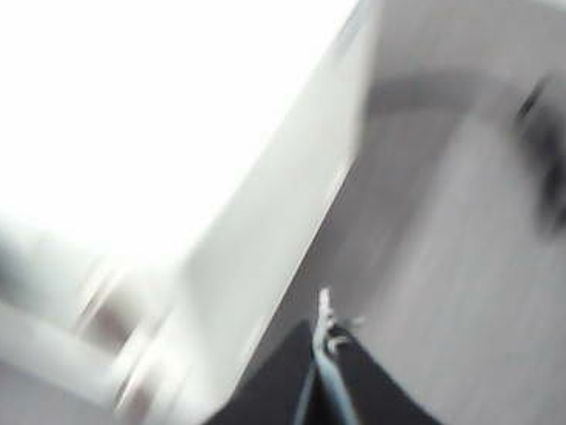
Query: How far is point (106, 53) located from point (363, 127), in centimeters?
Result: About 28.4 cm, straight-line.
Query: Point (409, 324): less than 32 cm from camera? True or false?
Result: false
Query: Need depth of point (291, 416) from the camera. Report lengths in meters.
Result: It's about 0.092 m away.
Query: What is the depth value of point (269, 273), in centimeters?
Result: Looks like 37.6 cm.
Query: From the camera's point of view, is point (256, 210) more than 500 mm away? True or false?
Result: false
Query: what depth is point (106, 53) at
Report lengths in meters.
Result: About 0.300 m.
